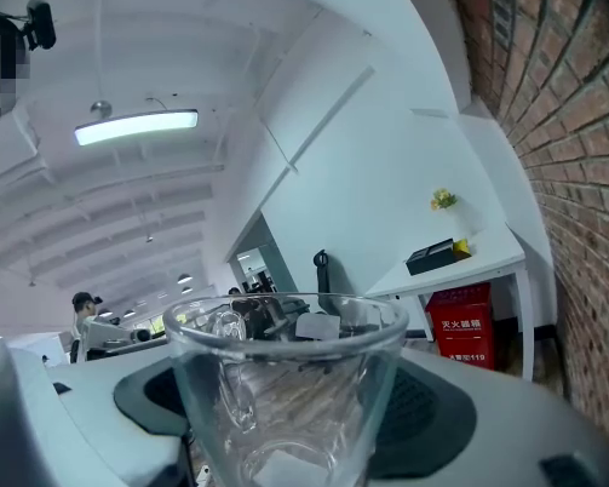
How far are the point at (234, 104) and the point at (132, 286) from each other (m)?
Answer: Approximately 5.86 meters
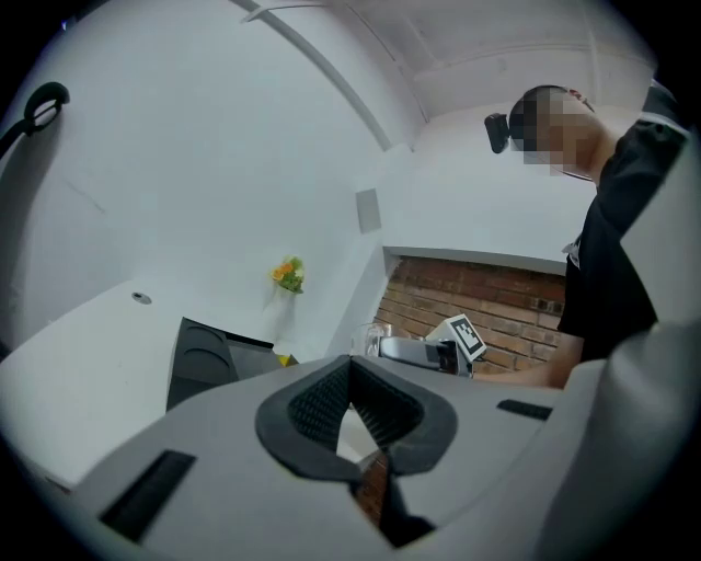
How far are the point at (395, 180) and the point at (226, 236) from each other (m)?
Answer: Approximately 0.86 meters
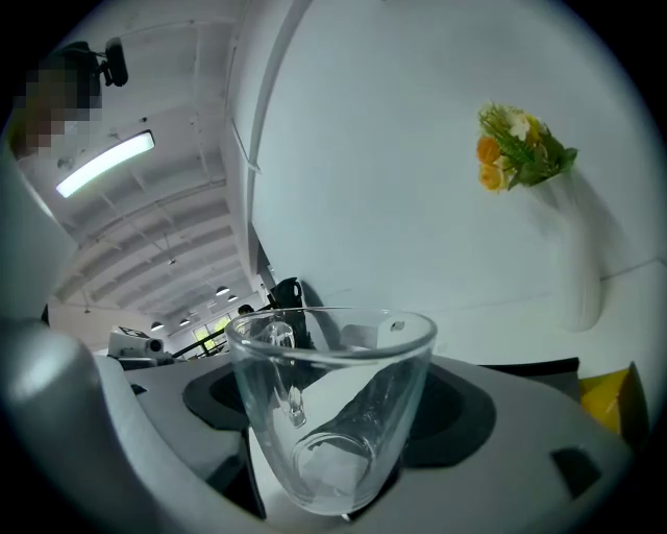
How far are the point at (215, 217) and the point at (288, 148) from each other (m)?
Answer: Approximately 3.34 meters
